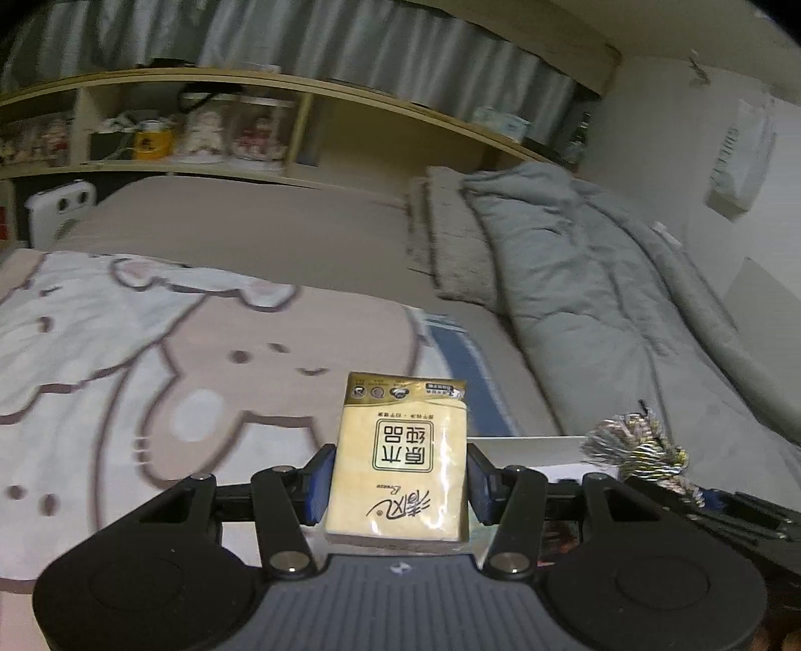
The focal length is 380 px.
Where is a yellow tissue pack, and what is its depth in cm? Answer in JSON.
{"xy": [401, 448], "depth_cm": 13.5}
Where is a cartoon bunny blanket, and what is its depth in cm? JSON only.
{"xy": [143, 374], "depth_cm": 32.2}
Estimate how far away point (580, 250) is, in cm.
65.4
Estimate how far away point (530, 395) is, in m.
0.554
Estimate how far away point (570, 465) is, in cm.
42.8
